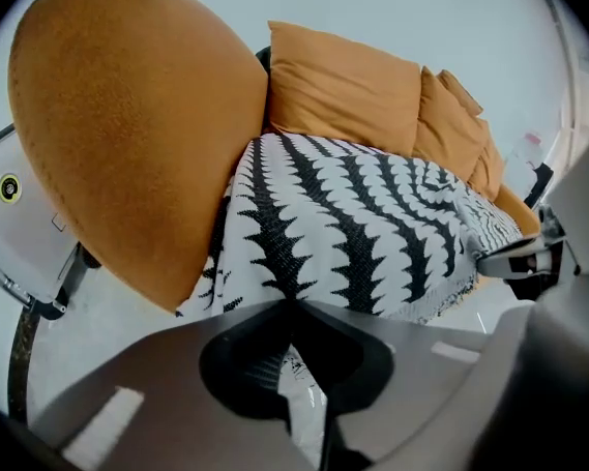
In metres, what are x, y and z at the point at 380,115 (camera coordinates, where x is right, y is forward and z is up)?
(0.250, 0.347, 0.347)

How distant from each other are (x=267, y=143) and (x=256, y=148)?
0.04 m

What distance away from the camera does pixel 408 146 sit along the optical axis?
1.396ft

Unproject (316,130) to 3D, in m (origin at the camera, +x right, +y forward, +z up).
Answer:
(0.059, 0.370, 0.283)

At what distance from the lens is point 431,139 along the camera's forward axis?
40.2cm

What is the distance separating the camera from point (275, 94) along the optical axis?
310mm

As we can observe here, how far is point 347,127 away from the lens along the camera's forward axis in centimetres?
37.0

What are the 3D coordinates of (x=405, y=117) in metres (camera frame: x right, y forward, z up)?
(0.355, 0.357, 0.373)

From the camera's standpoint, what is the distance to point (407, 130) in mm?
387

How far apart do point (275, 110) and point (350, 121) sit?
0.21m

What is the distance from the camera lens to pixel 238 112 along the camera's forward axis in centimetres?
16.7

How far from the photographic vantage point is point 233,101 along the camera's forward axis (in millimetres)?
143

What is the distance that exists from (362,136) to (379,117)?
0.08 metres

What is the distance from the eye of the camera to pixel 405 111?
1.131 feet

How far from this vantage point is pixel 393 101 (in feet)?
1.06

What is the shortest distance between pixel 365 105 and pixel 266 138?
307 mm
